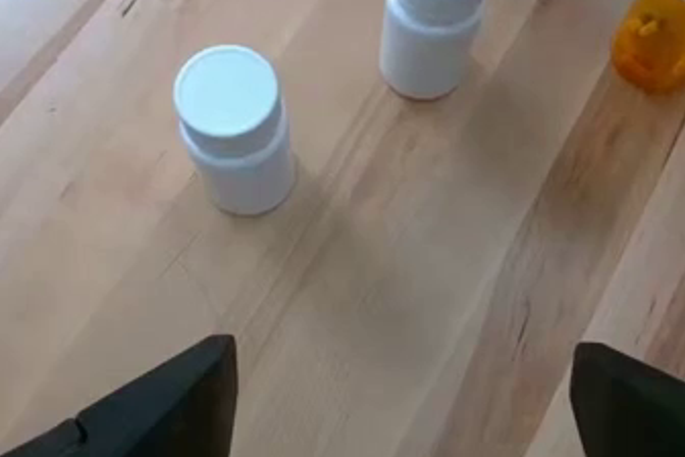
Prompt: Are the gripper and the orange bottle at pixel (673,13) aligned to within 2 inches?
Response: no

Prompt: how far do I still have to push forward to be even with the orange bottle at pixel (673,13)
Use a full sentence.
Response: Ignoring sideways offset, the orange bottle at pixel (673,13) is ahead of the fingertips along the gripper's pointing direction by 18.2 centimetres.

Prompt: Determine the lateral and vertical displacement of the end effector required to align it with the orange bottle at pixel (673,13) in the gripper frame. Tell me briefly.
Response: It's 11.6 centimetres right and 5.9 centimetres up.

